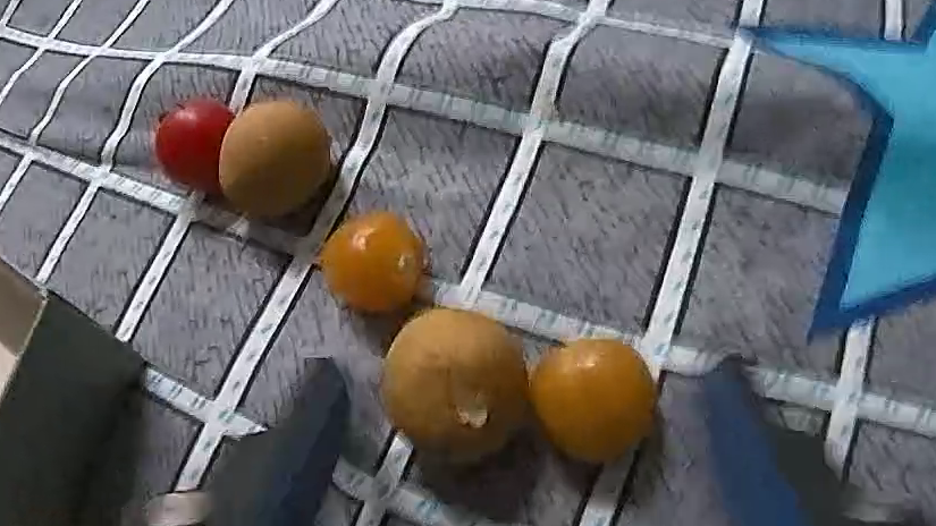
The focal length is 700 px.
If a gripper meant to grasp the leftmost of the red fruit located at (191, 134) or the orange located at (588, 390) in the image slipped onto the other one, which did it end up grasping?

The orange.

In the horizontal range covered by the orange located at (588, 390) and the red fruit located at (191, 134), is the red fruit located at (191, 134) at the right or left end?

Left.

